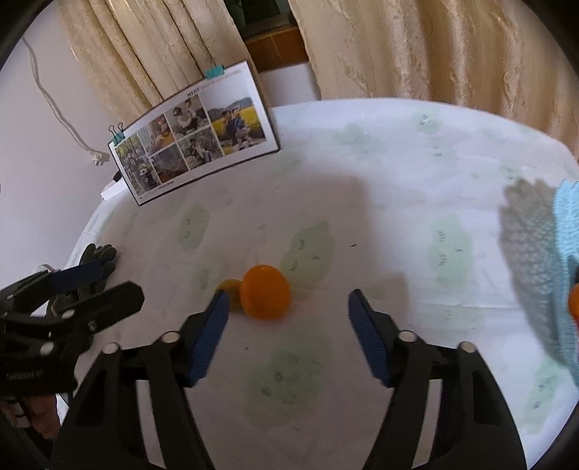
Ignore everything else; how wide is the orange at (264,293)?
roughly 36 millimetres
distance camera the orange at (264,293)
Around 149 millimetres.
